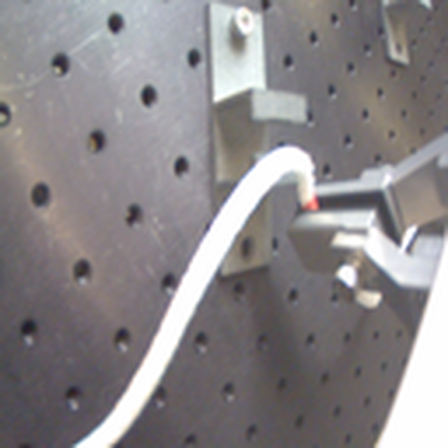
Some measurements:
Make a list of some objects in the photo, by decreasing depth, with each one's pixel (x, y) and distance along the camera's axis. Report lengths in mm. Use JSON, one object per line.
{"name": "metal bracket", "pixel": [397, 36], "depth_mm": 229}
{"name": "metal screw", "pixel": [243, 26], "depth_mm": 147}
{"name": "metal bracket", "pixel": [243, 103], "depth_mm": 130}

